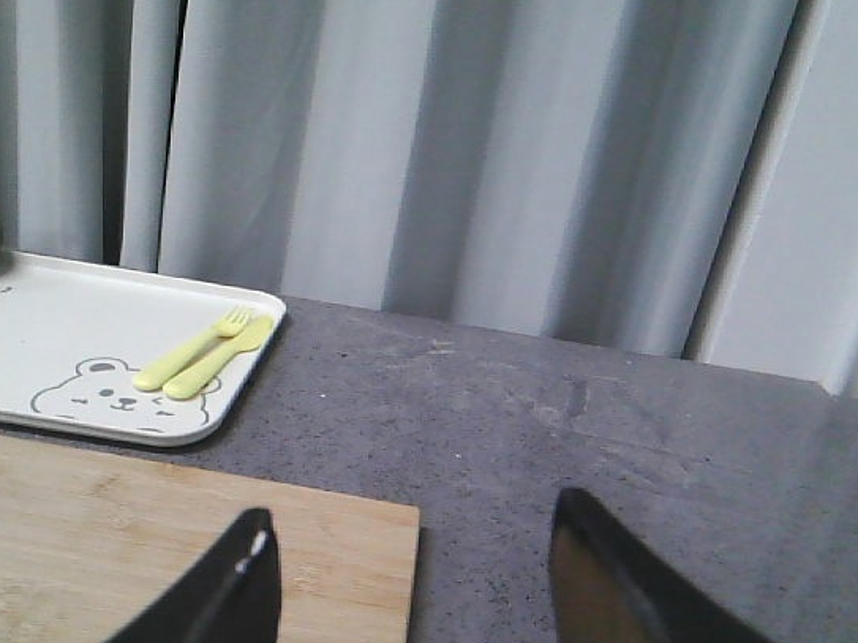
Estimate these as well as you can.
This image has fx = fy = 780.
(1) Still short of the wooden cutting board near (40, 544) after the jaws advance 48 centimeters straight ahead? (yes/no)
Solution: No
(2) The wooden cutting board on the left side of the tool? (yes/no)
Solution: Yes
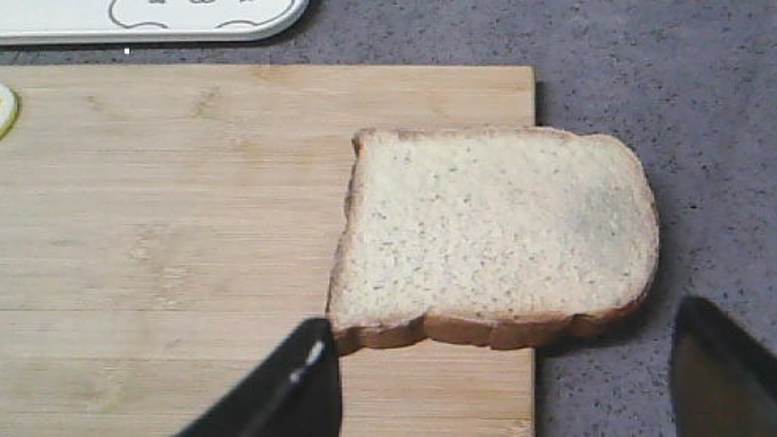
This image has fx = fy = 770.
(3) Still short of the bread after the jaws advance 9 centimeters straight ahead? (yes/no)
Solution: Yes
